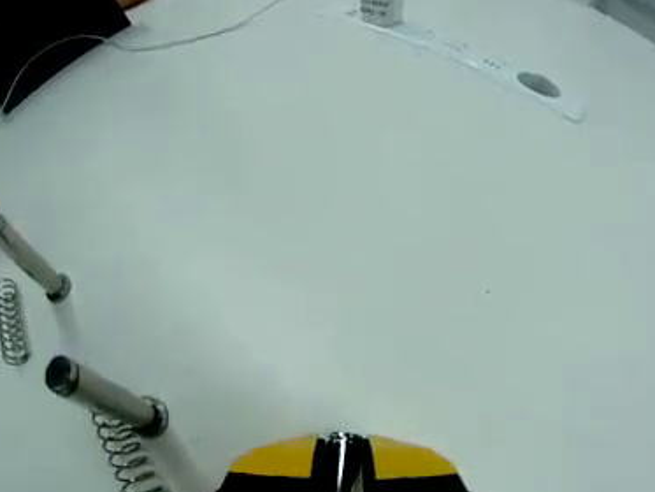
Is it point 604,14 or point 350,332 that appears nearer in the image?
point 350,332

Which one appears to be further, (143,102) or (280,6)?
(280,6)

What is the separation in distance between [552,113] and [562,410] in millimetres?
220

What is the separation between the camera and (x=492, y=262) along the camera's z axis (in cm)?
15.9

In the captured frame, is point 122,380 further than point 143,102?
No

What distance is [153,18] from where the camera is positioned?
42.5 centimetres

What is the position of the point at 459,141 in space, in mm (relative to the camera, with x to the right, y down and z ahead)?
(80, -65, 211)

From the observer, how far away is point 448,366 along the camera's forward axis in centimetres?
13.2

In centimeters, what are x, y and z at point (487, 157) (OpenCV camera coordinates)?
(9.4, -5.4, 20.2)

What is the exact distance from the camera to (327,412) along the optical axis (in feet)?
0.411

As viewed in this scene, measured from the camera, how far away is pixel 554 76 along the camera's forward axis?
0.898 feet

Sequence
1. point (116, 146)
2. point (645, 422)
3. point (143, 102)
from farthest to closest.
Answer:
point (143, 102), point (116, 146), point (645, 422)

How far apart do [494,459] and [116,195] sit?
236 millimetres

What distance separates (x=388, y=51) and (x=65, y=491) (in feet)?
1.206

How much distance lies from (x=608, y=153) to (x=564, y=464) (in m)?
0.218

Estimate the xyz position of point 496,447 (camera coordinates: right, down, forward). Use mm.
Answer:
(61, 74, 112)

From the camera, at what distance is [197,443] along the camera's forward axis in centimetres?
11.9

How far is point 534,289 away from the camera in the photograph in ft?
0.490

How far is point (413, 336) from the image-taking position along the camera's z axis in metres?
0.141

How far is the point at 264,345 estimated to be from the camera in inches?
5.59

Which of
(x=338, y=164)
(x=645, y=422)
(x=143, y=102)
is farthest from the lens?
(x=143, y=102)

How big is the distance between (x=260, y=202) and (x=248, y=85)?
0.423ft

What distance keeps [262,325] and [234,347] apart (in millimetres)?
14
